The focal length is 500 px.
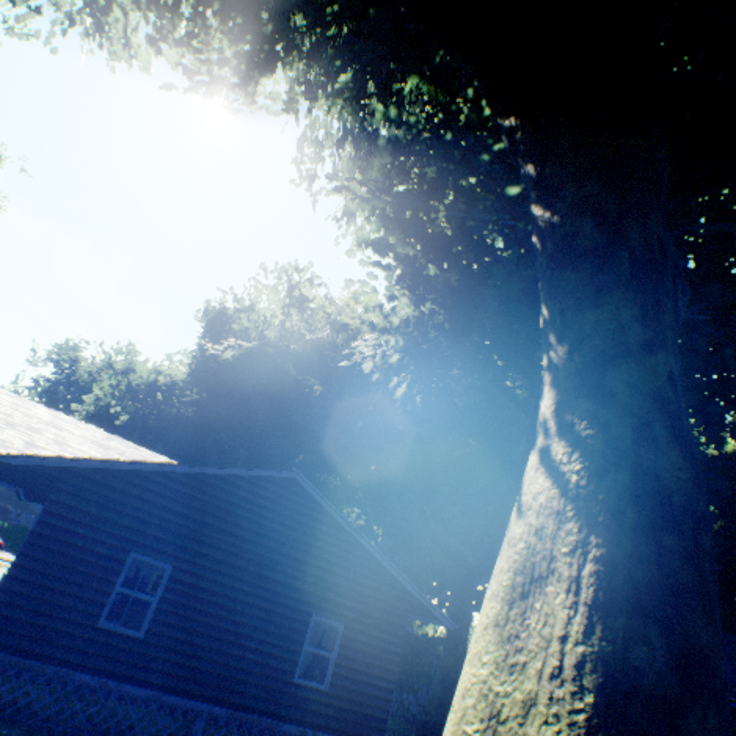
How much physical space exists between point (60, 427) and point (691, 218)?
1866cm

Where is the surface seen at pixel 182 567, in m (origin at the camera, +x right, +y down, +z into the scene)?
(-4.46, 4.77, 11.75)

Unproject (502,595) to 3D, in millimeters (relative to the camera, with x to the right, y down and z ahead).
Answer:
(1687, 2883, 6497)

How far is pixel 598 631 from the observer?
17.2 feet

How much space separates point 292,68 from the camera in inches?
566

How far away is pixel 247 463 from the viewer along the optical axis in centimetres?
2877

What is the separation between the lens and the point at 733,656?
13.8 metres

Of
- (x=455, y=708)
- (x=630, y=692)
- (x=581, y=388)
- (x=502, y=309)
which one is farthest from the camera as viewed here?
(x=502, y=309)

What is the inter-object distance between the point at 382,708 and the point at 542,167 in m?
13.9

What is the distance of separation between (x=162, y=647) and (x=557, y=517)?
377 inches

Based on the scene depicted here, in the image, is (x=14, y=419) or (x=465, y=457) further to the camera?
(x=465, y=457)

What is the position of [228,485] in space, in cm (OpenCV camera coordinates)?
(-367, 307, 1286)

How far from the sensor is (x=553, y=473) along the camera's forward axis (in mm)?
6748

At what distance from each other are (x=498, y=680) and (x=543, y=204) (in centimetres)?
742

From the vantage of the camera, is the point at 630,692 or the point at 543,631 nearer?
the point at 630,692

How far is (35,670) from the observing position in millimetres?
9762

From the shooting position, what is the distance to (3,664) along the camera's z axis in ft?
31.2

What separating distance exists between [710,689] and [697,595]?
0.87 metres

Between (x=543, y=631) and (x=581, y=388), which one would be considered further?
(x=581, y=388)

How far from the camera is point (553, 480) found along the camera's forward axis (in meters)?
6.68

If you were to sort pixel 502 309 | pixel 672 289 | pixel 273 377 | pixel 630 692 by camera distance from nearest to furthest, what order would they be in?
pixel 630 692 < pixel 672 289 < pixel 502 309 < pixel 273 377

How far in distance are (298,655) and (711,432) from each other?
43.9 feet

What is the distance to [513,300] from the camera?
16.0 metres
